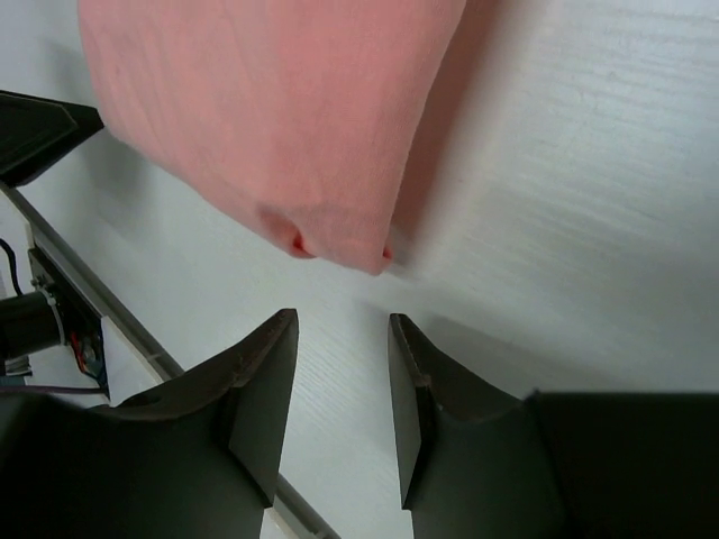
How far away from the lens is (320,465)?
9.31 inches

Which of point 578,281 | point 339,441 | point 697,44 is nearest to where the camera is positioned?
point 697,44

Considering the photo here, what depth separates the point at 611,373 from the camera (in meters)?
0.123

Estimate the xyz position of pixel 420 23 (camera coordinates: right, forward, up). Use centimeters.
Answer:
(1.5, 10.4, 6.1)

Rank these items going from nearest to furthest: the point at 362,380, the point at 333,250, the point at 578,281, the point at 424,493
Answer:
the point at 424,493, the point at 578,281, the point at 333,250, the point at 362,380

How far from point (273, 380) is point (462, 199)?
8.0 cm

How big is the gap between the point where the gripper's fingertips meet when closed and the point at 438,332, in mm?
37

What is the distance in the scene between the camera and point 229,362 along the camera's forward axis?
0.097 metres

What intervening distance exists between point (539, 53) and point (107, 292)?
1.335 ft

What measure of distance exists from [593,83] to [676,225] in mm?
40

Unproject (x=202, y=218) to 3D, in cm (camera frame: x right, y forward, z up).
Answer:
(-9.0, 25.1, 3.3)

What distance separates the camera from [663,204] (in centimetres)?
10.5

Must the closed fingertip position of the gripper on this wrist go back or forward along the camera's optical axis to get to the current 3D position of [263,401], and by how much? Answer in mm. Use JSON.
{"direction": "back", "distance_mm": 50}

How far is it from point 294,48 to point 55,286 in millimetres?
472

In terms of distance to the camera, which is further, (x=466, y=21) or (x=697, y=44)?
(x=466, y=21)

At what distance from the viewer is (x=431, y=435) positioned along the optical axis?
2.68 inches

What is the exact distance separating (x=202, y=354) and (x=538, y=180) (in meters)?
0.248

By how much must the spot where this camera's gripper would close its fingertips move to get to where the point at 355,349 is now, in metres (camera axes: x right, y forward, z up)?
(0.004, 0.044, -0.016)

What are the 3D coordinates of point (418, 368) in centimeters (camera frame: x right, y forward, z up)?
(1.3, 9.5, -2.0)

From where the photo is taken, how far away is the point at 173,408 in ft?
0.226

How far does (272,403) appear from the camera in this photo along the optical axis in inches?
4.33

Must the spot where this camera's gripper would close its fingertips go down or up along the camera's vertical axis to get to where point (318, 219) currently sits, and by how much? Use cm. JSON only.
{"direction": "up", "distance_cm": 3.4}

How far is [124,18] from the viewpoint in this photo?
0.182 m

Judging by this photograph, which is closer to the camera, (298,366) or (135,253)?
(298,366)

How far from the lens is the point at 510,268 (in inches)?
5.33

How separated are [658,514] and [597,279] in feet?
0.335
